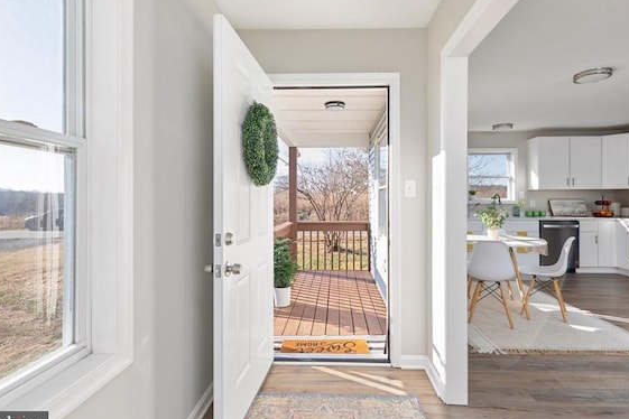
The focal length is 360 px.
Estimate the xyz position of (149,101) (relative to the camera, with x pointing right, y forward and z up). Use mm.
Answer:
(-679, 1496, 449)

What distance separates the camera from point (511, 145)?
6.28 m

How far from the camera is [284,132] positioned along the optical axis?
529cm

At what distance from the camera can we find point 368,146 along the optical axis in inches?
245

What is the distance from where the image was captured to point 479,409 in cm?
209

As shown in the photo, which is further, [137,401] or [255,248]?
[255,248]

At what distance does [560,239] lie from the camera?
5734 millimetres

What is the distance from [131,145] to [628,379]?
11.0 feet

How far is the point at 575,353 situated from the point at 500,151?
4.27m

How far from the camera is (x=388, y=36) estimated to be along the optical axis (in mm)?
2554

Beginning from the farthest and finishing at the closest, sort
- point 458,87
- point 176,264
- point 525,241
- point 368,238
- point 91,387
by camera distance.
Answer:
point 368,238
point 525,241
point 458,87
point 176,264
point 91,387

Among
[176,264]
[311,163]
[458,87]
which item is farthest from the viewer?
[311,163]

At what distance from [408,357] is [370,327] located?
2.84 feet

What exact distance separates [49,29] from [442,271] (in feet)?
6.98

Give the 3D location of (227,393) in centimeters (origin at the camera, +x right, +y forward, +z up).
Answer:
(-41, 174, -87)

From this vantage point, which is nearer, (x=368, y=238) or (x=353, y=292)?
(x=353, y=292)

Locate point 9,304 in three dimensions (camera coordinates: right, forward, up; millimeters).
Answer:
(-820, 1011, -254)

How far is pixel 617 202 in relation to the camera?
6225 millimetres

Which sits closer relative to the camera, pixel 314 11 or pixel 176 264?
pixel 176 264

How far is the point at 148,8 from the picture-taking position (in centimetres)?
146

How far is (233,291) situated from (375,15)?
1978mm

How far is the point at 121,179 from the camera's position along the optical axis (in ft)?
4.30

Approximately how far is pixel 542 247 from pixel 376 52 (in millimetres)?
2465
